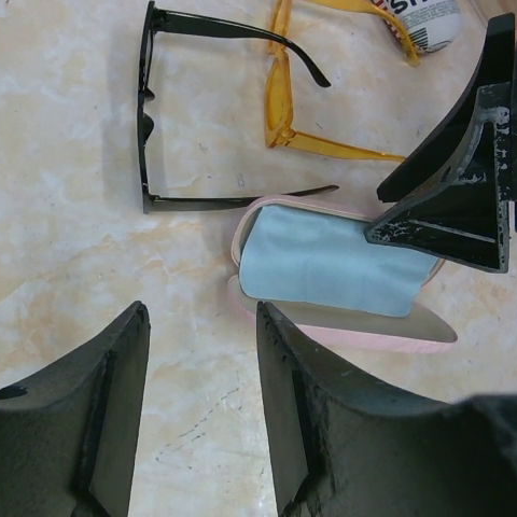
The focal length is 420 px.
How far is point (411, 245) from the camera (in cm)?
25.8
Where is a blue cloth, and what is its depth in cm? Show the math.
Pixel: (310, 257)
Opposite edges: (329, 306), (347, 218)
Size in pixels = √((347 − 329)² + (306 − 218)²) = 90 px
Real size ≈ 6.2 cm
Distance from the camera = focal length × real size ÷ size in pixels = 420 × 6.2 ÷ 90 = 28.9 cm
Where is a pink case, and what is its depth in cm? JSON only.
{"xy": [421, 333], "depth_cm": 27.6}
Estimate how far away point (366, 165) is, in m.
0.352
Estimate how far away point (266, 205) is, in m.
0.267
